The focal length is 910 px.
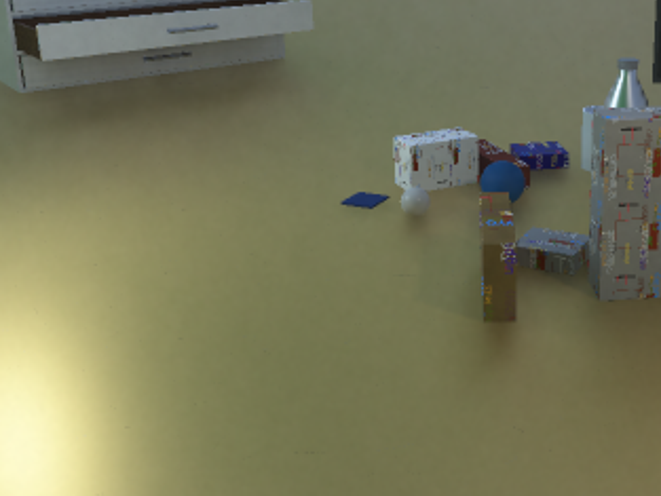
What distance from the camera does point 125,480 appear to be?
0.786m

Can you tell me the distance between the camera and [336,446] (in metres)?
0.801

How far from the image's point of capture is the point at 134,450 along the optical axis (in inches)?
32.45

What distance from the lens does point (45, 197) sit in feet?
4.961

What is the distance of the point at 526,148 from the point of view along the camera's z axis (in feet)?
5.009

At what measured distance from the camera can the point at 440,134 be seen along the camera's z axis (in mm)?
1446

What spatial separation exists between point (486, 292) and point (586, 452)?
25.8cm

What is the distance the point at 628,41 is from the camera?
2.677m

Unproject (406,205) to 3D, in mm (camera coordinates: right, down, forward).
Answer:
(109, -60, 1303)

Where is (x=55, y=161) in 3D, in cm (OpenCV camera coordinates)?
(-48.6, -15.8, 170.9)

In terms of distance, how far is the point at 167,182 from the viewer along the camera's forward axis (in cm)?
155.0

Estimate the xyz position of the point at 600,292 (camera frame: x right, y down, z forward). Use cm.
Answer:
(30.8, 5.2, 101.4)

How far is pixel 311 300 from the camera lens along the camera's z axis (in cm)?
107.9
